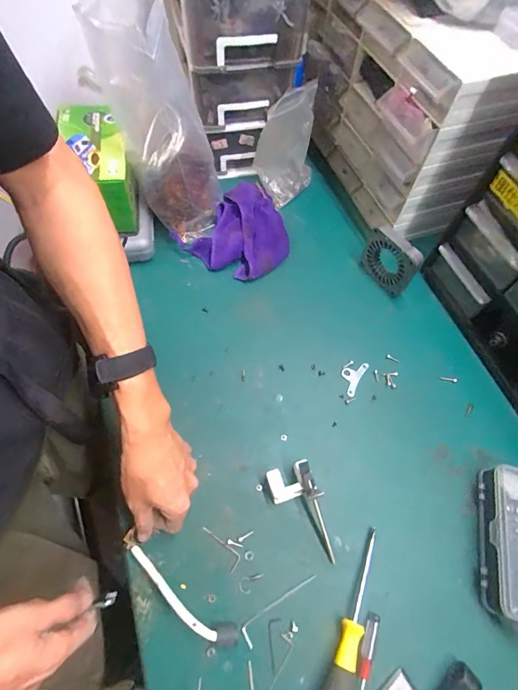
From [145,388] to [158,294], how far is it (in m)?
0.269

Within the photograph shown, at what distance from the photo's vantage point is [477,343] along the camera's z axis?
22.15 inches

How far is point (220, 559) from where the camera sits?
41.9 centimetres

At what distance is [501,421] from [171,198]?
59.4 cm

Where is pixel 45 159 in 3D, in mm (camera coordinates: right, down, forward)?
(-157, -137, 264)

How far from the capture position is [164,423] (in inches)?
14.46

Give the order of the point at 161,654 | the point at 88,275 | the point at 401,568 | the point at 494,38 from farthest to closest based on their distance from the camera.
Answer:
the point at 494,38
the point at 401,568
the point at 161,654
the point at 88,275

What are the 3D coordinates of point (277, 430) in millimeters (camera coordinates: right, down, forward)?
(26, 118, 494)

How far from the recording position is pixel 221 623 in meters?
0.390

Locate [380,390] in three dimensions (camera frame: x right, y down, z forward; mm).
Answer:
(178, 67, 528)

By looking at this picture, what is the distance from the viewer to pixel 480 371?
0.546m

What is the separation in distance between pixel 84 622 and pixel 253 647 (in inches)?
6.94

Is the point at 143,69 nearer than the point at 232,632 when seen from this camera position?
No

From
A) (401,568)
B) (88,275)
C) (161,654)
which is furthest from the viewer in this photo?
(401,568)

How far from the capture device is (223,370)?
53.4cm

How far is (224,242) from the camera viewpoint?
2.021 ft

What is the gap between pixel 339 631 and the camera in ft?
1.272

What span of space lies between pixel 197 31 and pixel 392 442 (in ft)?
2.164

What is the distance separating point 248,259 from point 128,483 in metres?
0.394

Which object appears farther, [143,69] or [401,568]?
[143,69]

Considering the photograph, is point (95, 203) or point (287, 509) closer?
point (95, 203)

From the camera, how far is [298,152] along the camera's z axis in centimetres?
69.2

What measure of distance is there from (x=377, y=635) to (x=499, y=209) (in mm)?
532
